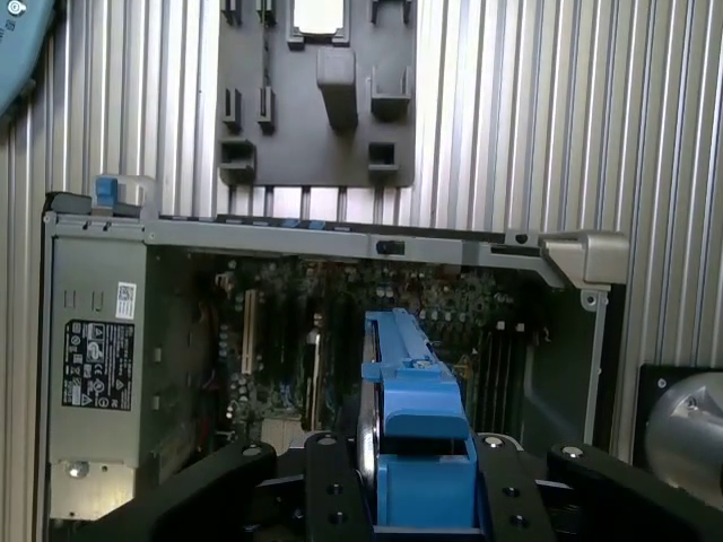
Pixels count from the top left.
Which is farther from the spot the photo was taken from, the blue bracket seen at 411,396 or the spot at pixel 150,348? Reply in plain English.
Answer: Looking at the blue bracket seen at 411,396 and the spot at pixel 150,348, the one further back is the spot at pixel 150,348.
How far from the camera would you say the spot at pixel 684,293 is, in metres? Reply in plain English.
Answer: The spot at pixel 684,293 sits 0.486 m from the camera.
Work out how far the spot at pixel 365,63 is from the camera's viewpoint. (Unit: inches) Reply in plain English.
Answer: In this image, the depth of the spot at pixel 365,63 is roughly 18.2 in.
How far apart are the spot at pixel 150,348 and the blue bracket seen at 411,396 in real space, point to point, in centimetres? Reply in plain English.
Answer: Measured point to point, the spot at pixel 150,348 and the blue bracket seen at 411,396 are 28.7 cm apart.
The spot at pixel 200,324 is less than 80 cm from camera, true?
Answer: Yes
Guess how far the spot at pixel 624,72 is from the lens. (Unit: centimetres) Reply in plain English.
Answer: The camera sees the spot at pixel 624,72 at a depth of 47.0 cm.
